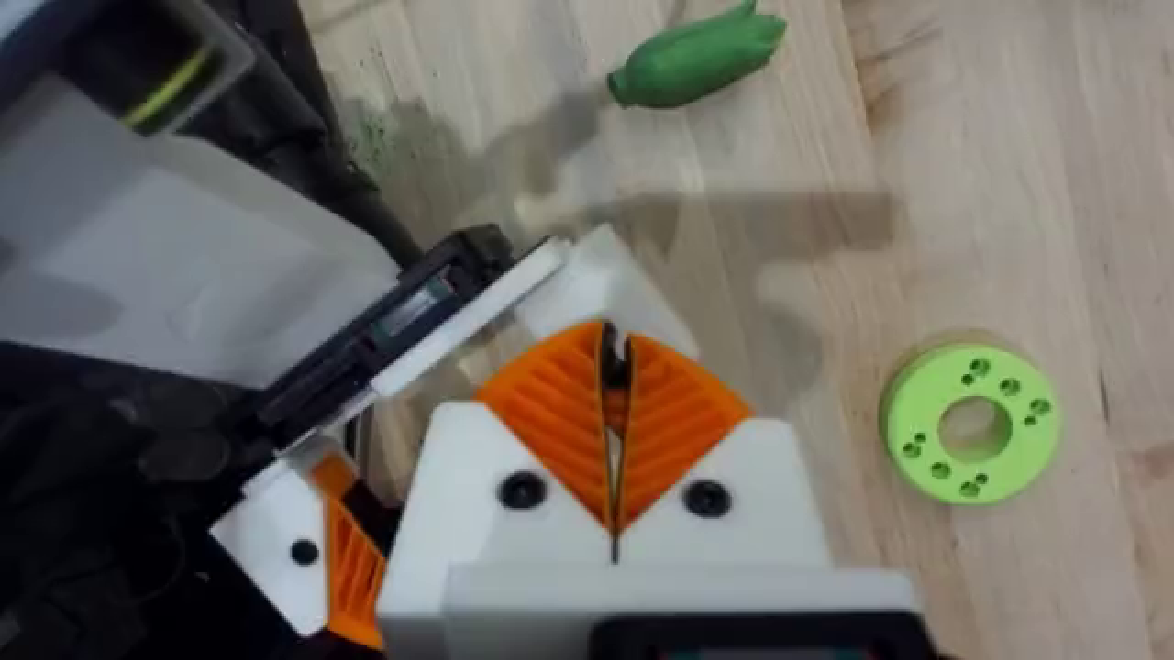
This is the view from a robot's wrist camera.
<question>Before the grasp: does the lime-green disc at (973, 475) fit within a 4 cm grip aperture? Write 1 for yes and 0 for no.</question>
<answer>0</answer>
